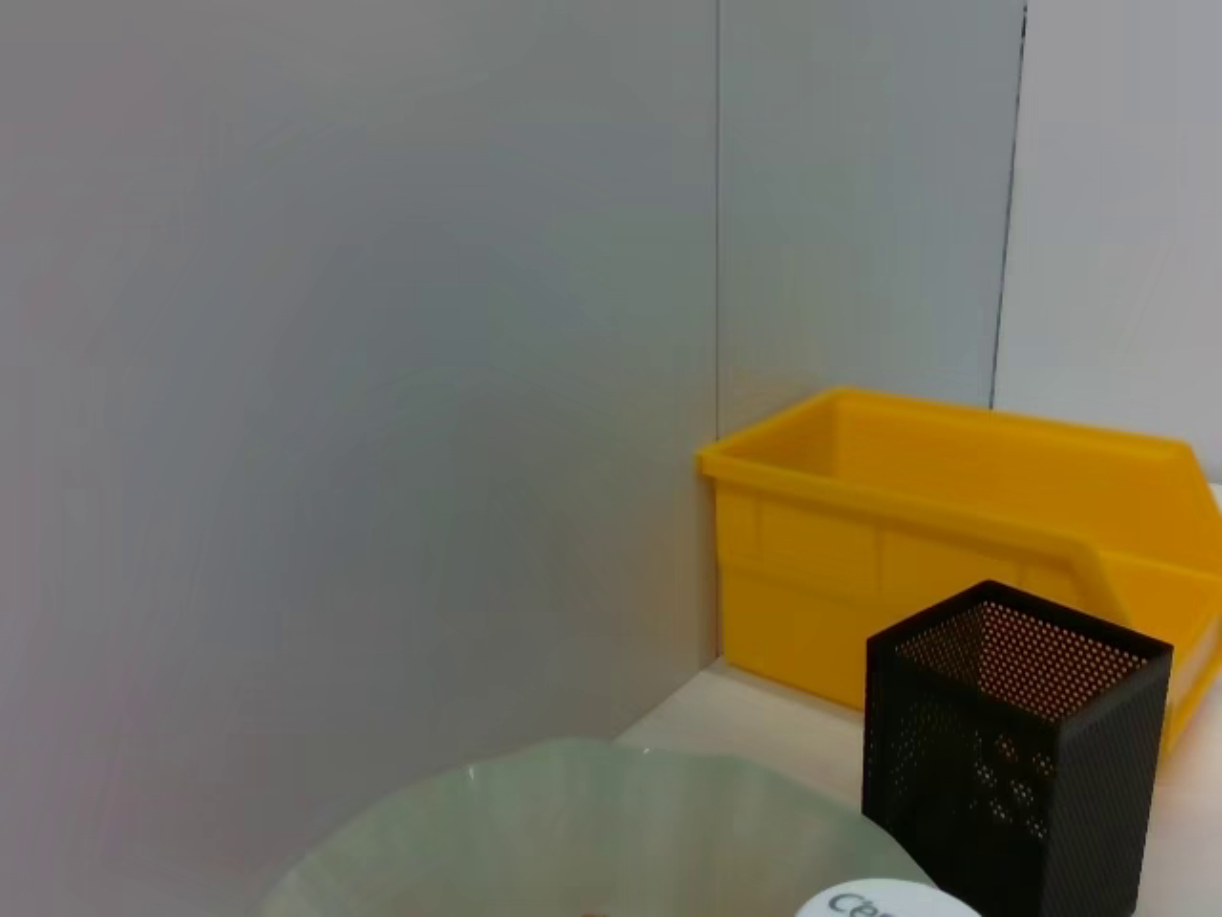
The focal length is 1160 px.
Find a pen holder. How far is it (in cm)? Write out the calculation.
Pixel: (1014, 765)
Opposite edges: (863, 732), (1155, 770)
Apparent size = sqrt((1155 - 863)^2 + (770 - 732)^2) = 294 px
Physical size ≈ 9.6 cm
Distance = focal length * physical size / apparent size = 1160 * 9.6 / 294 = 37.9 cm
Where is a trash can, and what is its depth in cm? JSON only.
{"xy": [953, 514], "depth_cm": 48.0}
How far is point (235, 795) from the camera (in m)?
0.367
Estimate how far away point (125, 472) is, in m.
0.317
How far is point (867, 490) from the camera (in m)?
0.504
